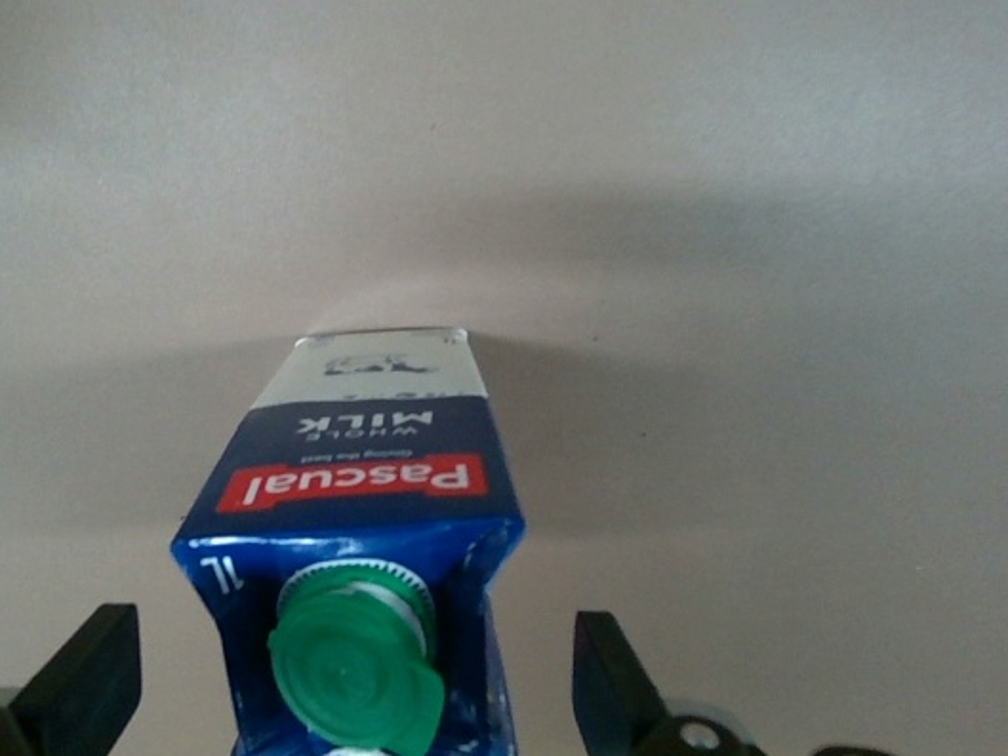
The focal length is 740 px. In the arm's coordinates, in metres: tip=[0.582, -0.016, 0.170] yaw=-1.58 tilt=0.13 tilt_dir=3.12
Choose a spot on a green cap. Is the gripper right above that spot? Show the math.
Green cap: pixel (353, 669)
Going straight down, the gripper lands at: (357, 650)
Gap right in the image ≈ 0.001 m
Gap up in the image ≈ 0.015 m (measured parallel to the ground, though from here the point appears below the landing spot)
Image right, in the arm's axes = (cos(yaw), sin(yaw)) = (cos(-1.58), sin(-1.58)) = (-0.009, -1.000)
Image up, in the arm's axes = (-sin(yaw), cos(yaw)) = (1.000, -0.009)
Move = gap right · image right + gap up · image up = 0.001 · (-0.009, -1.000) + 0.015 · (1.000, -0.009) = (0.015, -0.001) m
Goal = tip + move = (0.582, -0.016) + (0.015, -0.001) = (0.597, -0.017) m
Length of the move = √(0.015² + (-0.001)²) = 0.015 m
Lined up (within 0.02 m)? 0.015 < 0.02, so yes
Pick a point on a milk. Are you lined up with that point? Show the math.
Milk: pixel (361, 536)
Going straight down, the gripper lands at: (357, 650)
Gap right in the image ≈ 0.003 m
Gap up in the image ≈ 0.035 m
Image right, in the arm's axes = (cos(yaw), sin(yaw)) = (cos(-1.58), sin(-1.58)) = (-0.009, -1.000)
Image up, in the arm's axes = (-sin(yaw), cos(yaw)) = (1.000, -0.009)
Move = gap right · image right + gap up · image up = 0.003 · (-0.009, -1.000) + 0.035 · (1.000, -0.009) = (0.035, -0.003) m
Goal = tip + move = (0.582, -0.016) + (0.035, -0.003) = (0.617, -0.019) m
Length of the move = √(0.035² + (-0.003)²) = 0.035 m
Lined up (within 0.02 m)? 0.035 ≥ 0.02, so no
